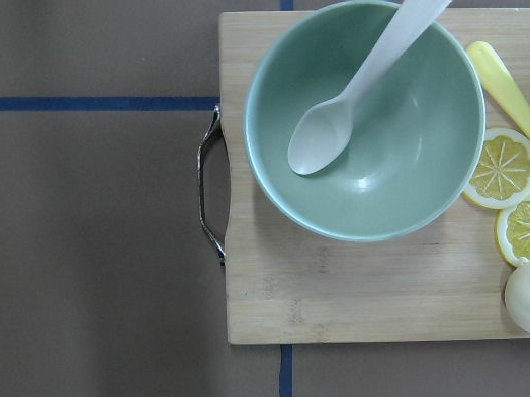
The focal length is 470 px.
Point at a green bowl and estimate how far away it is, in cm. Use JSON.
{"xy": [406, 166], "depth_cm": 30.4}
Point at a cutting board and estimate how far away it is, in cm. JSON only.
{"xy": [300, 287], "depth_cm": 34.2}
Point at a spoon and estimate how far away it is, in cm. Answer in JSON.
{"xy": [323, 131], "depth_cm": 29.9}
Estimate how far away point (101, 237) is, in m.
0.353
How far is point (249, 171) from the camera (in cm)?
33.6
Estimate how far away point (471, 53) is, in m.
0.329
